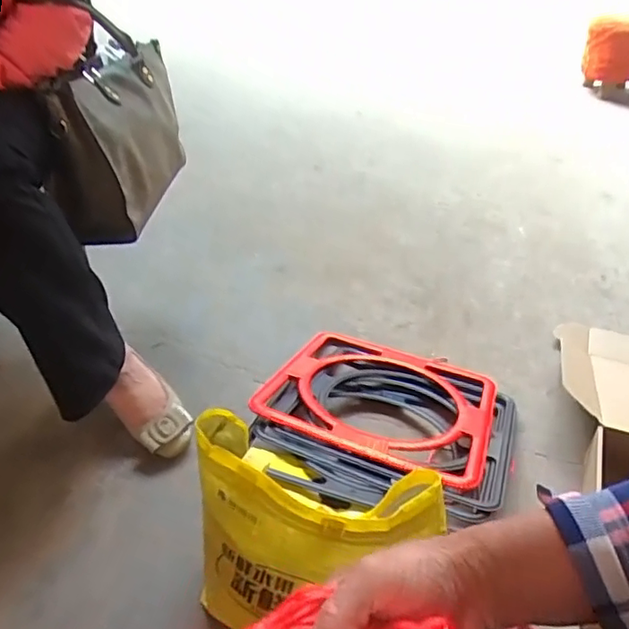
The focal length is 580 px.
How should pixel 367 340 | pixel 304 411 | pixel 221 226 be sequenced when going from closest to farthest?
1. pixel 304 411
2. pixel 367 340
3. pixel 221 226

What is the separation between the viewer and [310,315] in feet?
3.723

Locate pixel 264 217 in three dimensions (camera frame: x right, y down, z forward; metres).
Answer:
(-0.110, -0.216, 1.269)

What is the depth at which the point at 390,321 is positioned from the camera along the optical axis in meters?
1.123

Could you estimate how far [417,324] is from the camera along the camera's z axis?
1114 mm

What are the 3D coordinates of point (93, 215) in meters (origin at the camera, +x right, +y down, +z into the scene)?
(-0.317, -0.143, 0.830)

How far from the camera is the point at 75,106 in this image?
2.572ft

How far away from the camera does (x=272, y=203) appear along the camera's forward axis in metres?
1.291

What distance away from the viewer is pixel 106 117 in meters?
0.823

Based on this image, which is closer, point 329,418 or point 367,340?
point 329,418

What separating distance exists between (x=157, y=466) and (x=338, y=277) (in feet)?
1.807

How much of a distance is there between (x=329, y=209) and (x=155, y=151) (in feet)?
1.593

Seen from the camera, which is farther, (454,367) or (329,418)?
(454,367)

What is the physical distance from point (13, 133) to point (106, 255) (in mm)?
446

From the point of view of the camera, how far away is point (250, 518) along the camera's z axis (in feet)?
1.957

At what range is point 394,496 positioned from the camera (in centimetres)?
65.1

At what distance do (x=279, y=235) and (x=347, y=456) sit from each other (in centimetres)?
62.6

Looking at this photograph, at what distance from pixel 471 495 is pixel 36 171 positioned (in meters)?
0.673

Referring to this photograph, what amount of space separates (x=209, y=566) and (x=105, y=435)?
0.315 metres

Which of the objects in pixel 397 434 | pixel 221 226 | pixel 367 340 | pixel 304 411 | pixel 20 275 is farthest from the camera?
pixel 221 226

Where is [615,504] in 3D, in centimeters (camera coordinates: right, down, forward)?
(18.5, 11.6, 35.5)

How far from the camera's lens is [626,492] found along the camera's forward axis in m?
0.365
